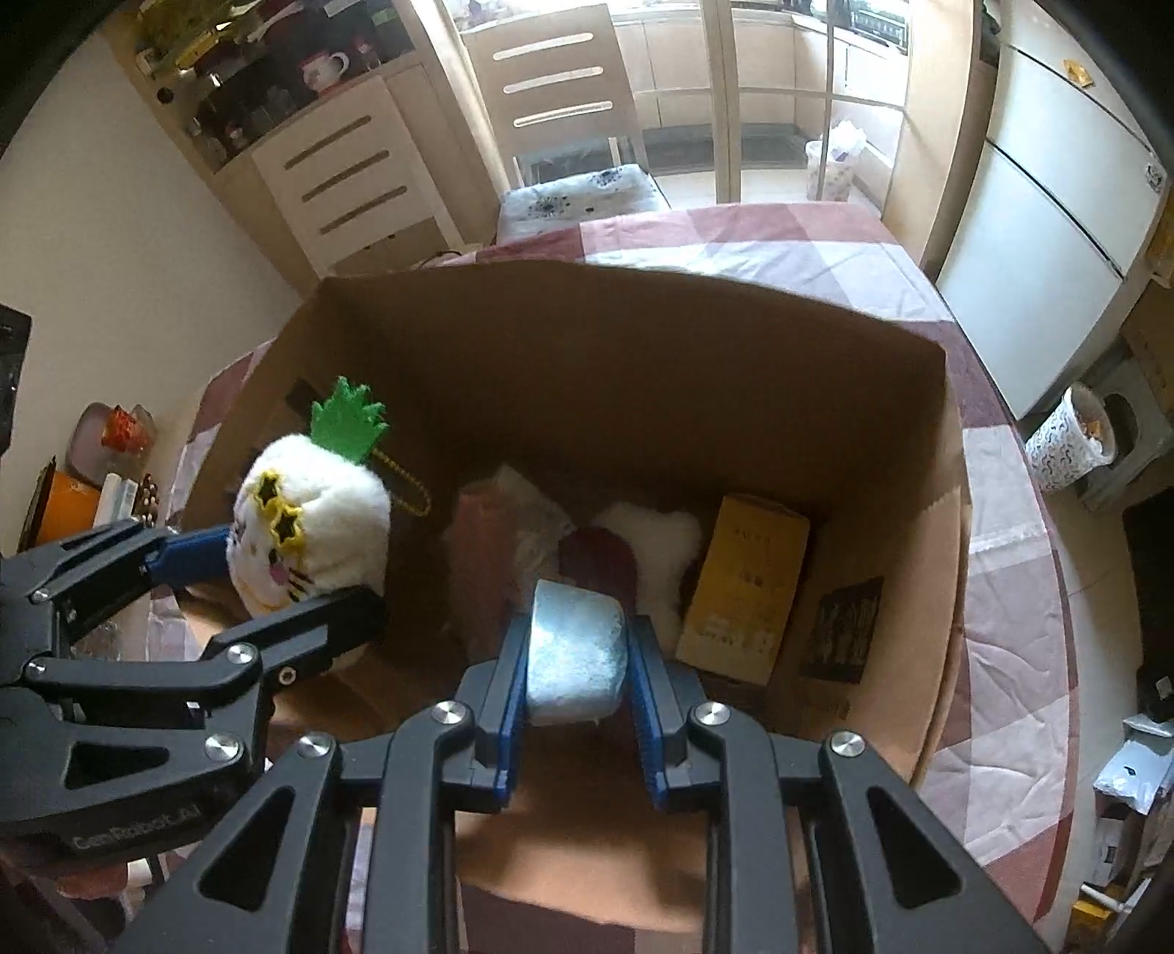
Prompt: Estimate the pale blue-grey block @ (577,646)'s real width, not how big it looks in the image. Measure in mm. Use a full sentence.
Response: Measured across, the pale blue-grey block @ (577,646) comes to 24 millimeters.

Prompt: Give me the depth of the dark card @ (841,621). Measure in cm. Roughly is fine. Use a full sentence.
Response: The distance from the camera to the dark card @ (841,621) is 12 centimeters.

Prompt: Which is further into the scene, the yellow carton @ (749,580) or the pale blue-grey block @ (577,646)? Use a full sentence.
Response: Seen from the camera, of the yellow carton @ (749,580) and the pale blue-grey block @ (577,646) the further one is the yellow carton.

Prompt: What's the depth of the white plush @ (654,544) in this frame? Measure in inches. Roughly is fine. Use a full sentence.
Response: The distance from the camera to the white plush @ (654,544) is 8 inches.

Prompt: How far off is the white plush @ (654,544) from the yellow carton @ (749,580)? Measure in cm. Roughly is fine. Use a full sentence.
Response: As the crow flies, the yellow carton @ (749,580) to the white plush @ (654,544) is 5 centimeters.

